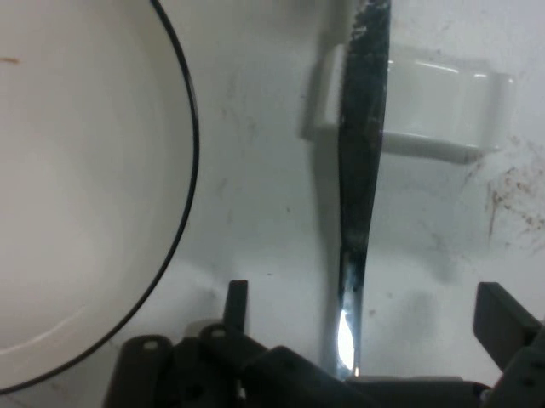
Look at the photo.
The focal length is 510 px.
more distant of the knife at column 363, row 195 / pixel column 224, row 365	The knife at column 363, row 195.
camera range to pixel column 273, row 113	0.209m.
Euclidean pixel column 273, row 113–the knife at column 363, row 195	0.049m.
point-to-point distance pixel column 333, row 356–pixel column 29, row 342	0.121m.
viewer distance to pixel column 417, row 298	0.217m.
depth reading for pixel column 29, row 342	0.201m.
